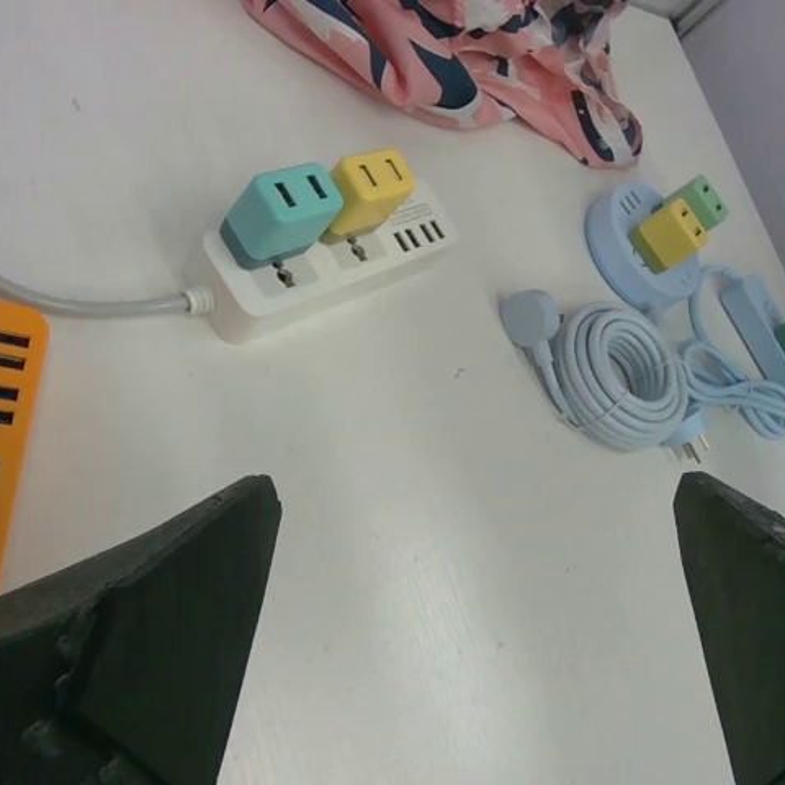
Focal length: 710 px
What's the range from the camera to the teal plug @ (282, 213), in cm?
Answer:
30.3cm
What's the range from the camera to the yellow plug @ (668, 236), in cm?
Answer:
53.1cm
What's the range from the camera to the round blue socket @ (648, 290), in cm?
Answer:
55.3cm
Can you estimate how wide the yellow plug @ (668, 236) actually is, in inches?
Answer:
1.9in
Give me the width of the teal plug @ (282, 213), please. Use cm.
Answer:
5.7cm
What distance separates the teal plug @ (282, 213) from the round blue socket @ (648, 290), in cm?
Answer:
33.0cm
